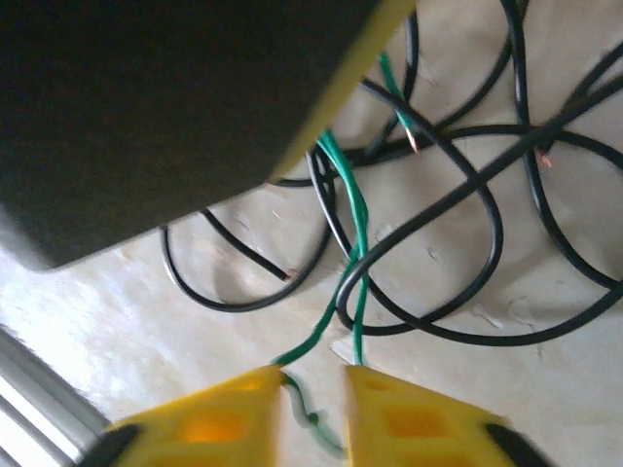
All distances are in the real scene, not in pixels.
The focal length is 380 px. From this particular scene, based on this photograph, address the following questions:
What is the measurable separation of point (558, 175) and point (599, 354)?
0.179 ft

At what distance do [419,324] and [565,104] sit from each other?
0.08 meters

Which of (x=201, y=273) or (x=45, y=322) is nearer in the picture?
(x=201, y=273)

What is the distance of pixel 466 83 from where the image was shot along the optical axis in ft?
0.38

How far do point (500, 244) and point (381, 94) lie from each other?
5.8 cm

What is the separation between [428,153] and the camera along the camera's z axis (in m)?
0.12

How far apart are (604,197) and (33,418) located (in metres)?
0.27

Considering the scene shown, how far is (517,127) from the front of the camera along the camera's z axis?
11.0cm

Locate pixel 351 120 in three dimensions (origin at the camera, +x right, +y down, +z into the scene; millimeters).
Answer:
(13, -39, 127)

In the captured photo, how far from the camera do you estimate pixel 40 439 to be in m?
0.20

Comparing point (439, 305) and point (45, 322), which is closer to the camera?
point (439, 305)

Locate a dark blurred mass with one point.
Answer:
(146, 106)

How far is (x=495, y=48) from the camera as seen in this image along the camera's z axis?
11.1cm

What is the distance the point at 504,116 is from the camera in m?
0.11

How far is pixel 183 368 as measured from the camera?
162 mm

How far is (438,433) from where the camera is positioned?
2.58 inches

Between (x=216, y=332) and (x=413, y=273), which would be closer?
(x=413, y=273)

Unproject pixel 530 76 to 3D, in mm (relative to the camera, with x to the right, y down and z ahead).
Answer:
(63, -46, 109)

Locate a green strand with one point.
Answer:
(361,234)
